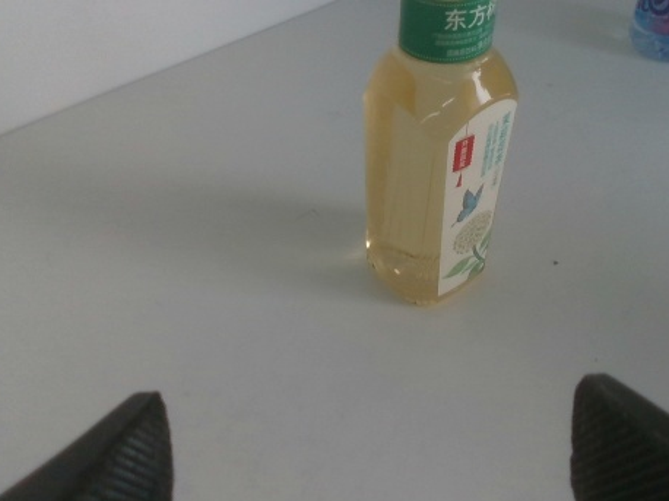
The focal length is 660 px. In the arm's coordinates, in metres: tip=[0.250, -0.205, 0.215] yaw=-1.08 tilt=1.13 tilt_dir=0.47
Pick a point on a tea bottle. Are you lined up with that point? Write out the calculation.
Tea bottle: pixel (443, 161)
Spot straight below the gripper: below the image
Offset right in the image ≈ 0.039 m
Offset up in the image ≈ 0.181 m
Image right, in the arm's axes = (cos(yaw), sin(yaw)) = (cos(-1.08), sin(-1.08)) = (0.471, -0.882)
Image up, in the arm's axes = (-sin(yaw), cos(yaw)) = (0.882, 0.471)
Move = offset right × image right + offset up × image up = 0.039 × (0.471, -0.882) + 0.181 × (0.882, 0.471) = (0.178, 0.051) m
New position = tip + move = (0.250, -0.205) + (0.178, 0.051) = (0.428, -0.154) m
Length of the move = √(0.178² + 0.051²) = 0.185 m
Lined up (within 0.02 m)? 0.185 ≥ 0.02, so no
